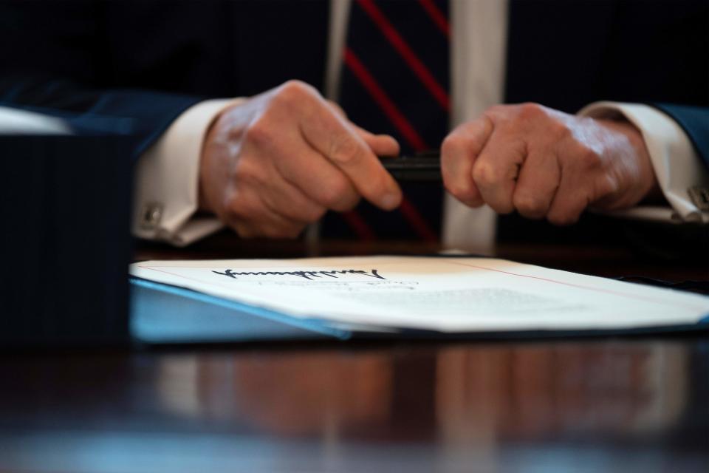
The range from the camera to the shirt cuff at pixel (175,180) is 25.1 inches.
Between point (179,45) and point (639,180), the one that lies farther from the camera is point (179,45).
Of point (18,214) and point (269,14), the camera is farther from point (269,14).
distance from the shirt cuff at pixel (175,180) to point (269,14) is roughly 8.9 inches
